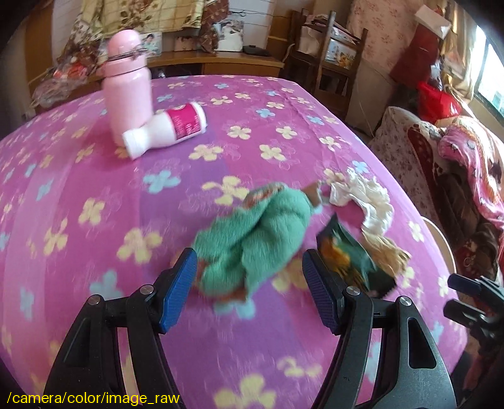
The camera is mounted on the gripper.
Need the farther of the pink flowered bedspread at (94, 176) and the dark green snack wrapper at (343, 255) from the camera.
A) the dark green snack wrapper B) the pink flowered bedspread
B

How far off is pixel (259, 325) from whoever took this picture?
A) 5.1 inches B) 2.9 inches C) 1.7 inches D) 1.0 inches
A

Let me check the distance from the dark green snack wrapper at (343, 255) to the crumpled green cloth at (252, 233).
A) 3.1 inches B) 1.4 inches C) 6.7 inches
A

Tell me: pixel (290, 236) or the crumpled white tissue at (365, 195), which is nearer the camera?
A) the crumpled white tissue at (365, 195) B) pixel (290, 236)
B

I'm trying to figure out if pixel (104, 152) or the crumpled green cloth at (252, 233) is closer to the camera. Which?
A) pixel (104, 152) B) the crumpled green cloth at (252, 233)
B

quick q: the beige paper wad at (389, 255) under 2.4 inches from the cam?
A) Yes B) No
B

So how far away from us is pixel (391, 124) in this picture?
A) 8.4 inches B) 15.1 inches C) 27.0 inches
C

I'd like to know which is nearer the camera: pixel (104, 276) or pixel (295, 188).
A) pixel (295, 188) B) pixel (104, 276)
B

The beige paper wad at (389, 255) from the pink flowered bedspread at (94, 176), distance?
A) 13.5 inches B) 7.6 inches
A

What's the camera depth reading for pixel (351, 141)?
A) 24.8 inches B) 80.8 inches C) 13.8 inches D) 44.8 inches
C

